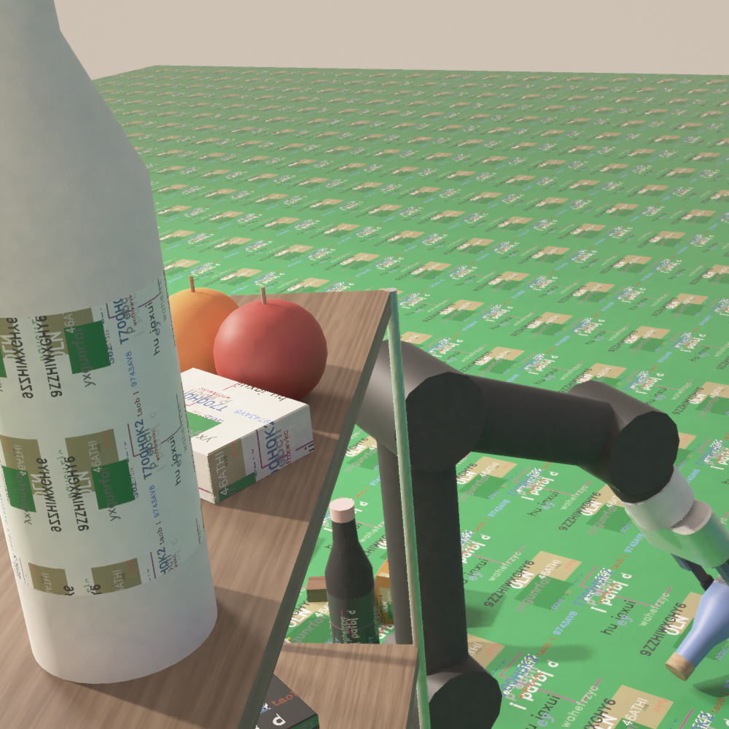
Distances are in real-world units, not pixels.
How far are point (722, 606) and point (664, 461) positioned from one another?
0.236 meters

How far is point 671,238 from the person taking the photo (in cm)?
304.3

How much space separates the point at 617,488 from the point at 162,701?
2.880 ft

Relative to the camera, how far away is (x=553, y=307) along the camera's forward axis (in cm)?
264.0

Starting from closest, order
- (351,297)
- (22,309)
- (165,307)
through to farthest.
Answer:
(22,309)
(165,307)
(351,297)

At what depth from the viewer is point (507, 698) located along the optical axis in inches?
55.12

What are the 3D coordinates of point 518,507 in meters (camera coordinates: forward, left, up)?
(1.819, -0.241, -0.224)

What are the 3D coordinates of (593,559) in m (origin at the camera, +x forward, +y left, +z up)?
(1.666, -0.329, -0.279)

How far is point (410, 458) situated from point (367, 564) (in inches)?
16.34

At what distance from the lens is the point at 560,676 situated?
143.1 centimetres

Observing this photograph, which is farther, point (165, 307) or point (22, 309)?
point (165, 307)

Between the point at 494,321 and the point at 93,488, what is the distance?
7.262ft

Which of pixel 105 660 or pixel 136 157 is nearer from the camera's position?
pixel 136 157

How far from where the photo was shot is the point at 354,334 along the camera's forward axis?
30.41 inches

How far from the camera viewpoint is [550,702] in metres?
1.388

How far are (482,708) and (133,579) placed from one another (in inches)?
32.50

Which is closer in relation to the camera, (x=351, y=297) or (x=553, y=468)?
(x=351, y=297)

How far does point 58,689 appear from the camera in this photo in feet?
1.460

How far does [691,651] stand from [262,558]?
98.5cm

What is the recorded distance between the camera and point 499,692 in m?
1.188

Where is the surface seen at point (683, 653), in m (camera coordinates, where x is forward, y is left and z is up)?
(1.371, -0.376, -0.341)

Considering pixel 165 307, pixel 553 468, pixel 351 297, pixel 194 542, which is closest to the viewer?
pixel 165 307

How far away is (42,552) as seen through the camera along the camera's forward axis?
0.427m
